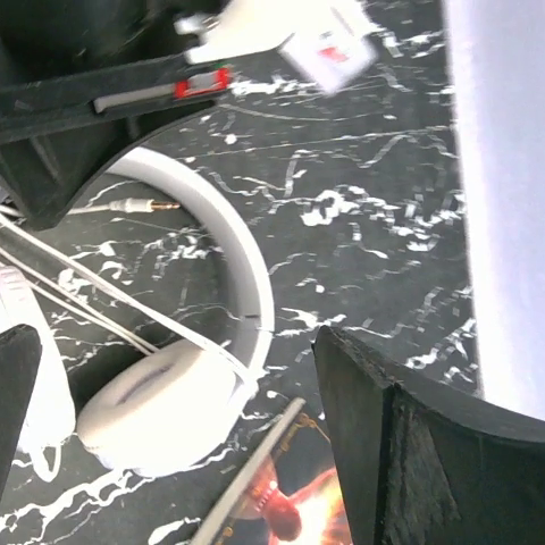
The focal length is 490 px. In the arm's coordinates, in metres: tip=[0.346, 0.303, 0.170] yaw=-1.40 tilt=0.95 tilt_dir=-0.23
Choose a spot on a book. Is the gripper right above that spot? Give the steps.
Book: at (278, 508)
Spot straight below the gripper: (54, 302)
Gap right in the image ≈ 0.163 m
Gap up in the image ≈ -0.161 m
Image right, in the arm's axes = (cos(yaw), sin(yaw)) = (cos(-1.40), sin(-1.40)) = (0.170, -0.985)
Image up, in the arm's axes = (-sin(yaw), cos(yaw)) = (0.985, 0.170)
Move = gap right × image right + gap up × image up = 0.163 × (0.170, -0.985) + (-0.161) × (0.985, 0.170) = (-0.131, -0.188) m
Goal = tip + move = (0.346, 0.303) + (-0.131, -0.188) = (0.215, 0.115) m
Length of the move = √((-0.131)² + (-0.188)²) = 0.229 m
Lined up (within 0.02 m)? 0.229 ≥ 0.02, so no
